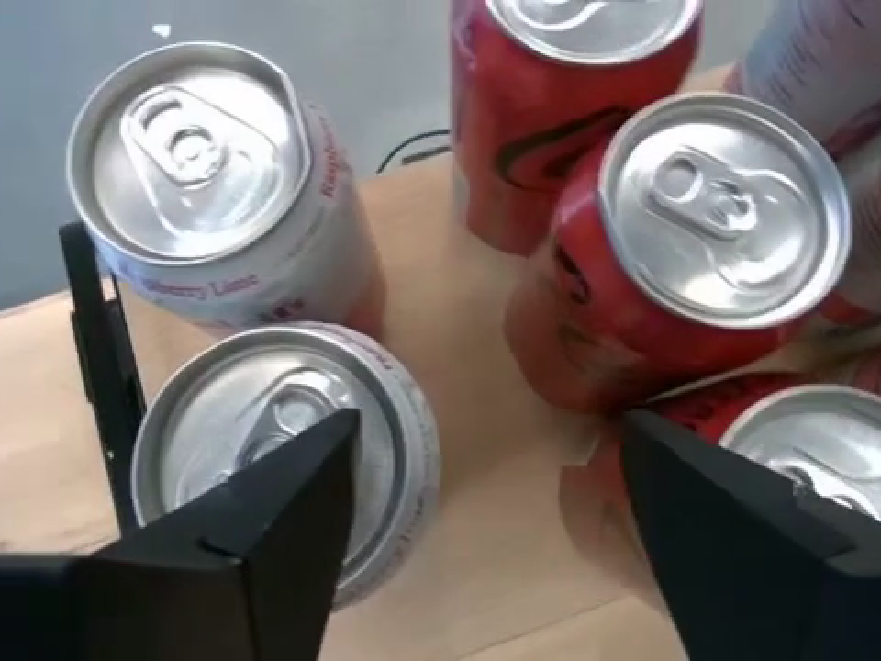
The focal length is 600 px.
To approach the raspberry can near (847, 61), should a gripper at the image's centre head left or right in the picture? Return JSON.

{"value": "right"}

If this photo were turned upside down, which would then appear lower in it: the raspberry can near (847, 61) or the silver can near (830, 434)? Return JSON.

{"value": "the raspberry can"}

